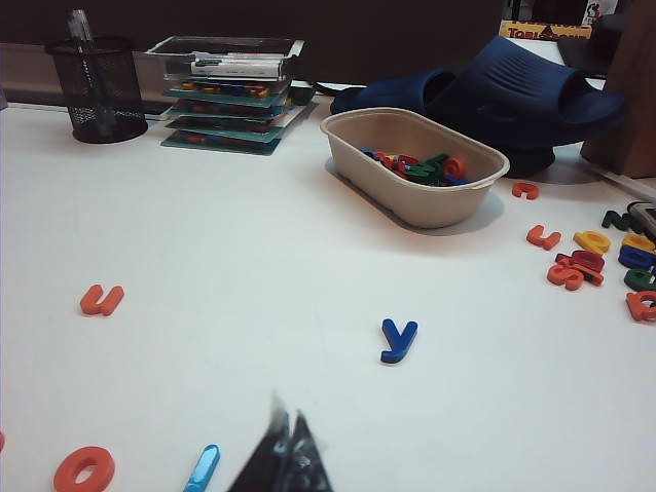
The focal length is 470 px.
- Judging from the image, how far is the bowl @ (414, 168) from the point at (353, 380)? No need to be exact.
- About 25 cm
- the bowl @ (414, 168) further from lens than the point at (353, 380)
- Yes
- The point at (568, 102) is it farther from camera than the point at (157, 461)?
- Yes
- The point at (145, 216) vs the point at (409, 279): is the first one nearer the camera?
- No
